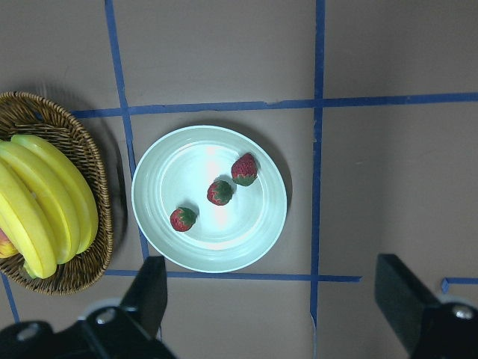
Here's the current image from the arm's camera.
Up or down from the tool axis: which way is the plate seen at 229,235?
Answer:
Move the gripper down.
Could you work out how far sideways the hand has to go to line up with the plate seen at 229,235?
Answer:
Maybe 0.039 meters left.
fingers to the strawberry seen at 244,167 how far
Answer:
Close to 0.252 meters.
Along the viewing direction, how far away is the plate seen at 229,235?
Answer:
Roughly 0.470 meters from the viewpoint.
